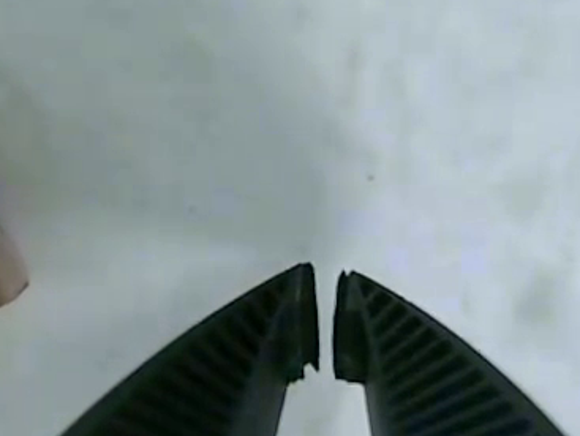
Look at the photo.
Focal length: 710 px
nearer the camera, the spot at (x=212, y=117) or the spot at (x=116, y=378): the spot at (x=212, y=117)
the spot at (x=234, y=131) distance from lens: 12.5 cm
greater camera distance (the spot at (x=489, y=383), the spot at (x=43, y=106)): the spot at (x=43, y=106)
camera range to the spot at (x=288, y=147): 12.5 cm
